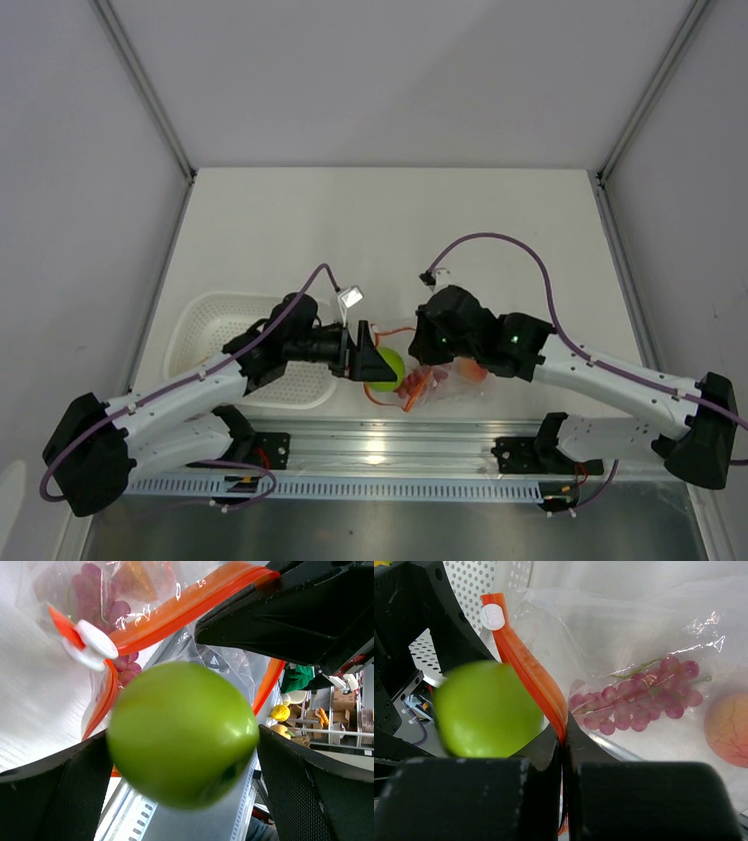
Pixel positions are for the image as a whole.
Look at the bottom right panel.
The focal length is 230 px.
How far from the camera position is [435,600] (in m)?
0.172

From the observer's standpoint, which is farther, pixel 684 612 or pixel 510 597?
pixel 510 597

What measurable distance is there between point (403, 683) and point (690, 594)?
295 millimetres

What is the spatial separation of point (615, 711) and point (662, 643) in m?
0.099

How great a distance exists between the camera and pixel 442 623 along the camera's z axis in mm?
186

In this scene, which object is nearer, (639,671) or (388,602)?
(388,602)

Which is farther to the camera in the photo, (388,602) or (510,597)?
(510,597)

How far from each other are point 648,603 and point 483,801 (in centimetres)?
28.3

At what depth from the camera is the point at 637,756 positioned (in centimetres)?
29.9

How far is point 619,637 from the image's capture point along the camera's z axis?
0.919 feet

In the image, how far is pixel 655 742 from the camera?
28.7 centimetres

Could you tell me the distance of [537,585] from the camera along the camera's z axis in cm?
31.4

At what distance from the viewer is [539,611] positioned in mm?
316

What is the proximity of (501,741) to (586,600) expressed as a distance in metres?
0.219

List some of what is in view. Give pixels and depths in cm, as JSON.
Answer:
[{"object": "zip-top bag", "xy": [637, 624], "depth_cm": 26.9}]

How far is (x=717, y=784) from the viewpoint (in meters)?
0.037

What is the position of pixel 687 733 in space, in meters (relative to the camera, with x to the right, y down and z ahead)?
(0.159, 0.046, 0.270)

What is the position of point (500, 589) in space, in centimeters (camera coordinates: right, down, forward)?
(-7.5, -14.8, 32.1)
